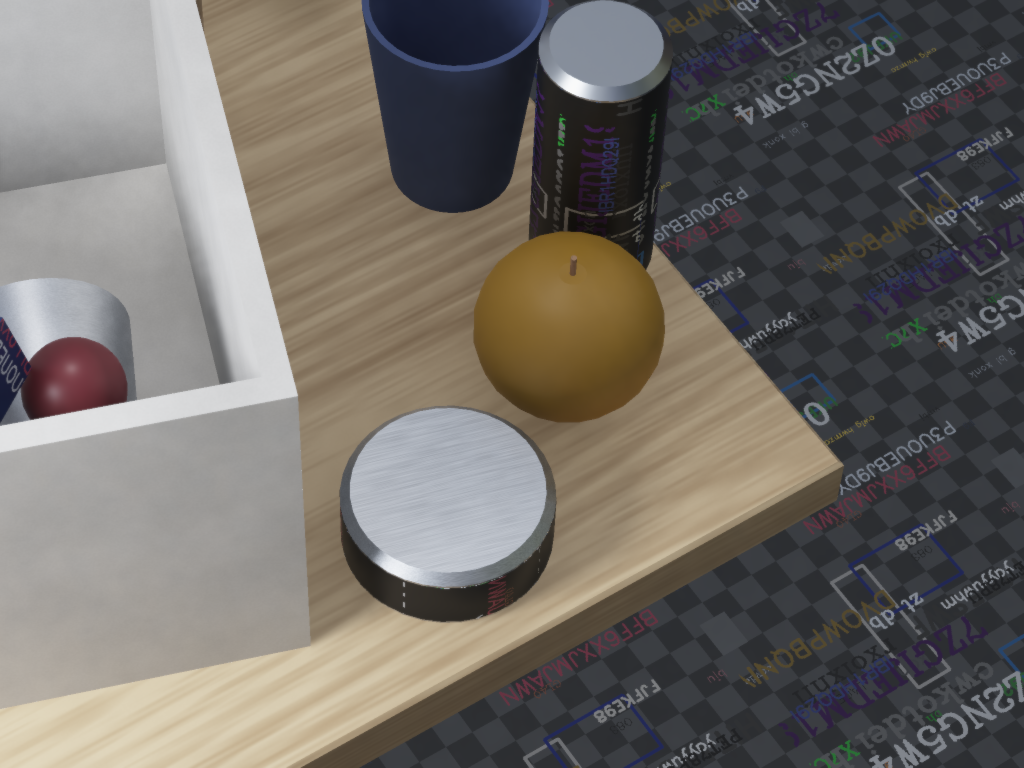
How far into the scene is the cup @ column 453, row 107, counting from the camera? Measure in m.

Close to 1.25 m.

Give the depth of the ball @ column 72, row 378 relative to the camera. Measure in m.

The ball @ column 72, row 378 sits about 1.13 m away.

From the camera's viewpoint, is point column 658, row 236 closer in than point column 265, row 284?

no

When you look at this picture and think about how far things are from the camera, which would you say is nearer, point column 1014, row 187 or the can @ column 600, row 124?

The can @ column 600, row 124 is closer to the camera.

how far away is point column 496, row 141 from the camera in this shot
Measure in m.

Close to 1.29 m.

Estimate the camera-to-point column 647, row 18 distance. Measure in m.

Point column 647, row 18 sits about 1.21 m away.

